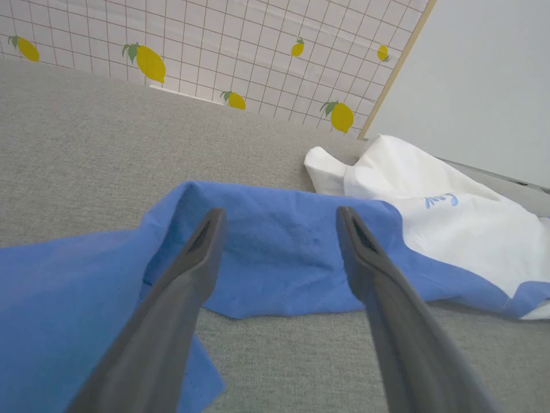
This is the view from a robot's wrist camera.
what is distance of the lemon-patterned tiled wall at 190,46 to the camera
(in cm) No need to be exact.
74 cm from the camera.

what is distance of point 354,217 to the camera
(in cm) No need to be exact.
10 cm from the camera.

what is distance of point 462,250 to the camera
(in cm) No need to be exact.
22 cm from the camera.

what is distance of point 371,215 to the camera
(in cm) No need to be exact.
19 cm from the camera.

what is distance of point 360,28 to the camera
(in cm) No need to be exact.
72 cm from the camera.

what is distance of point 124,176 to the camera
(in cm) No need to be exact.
20 cm from the camera.

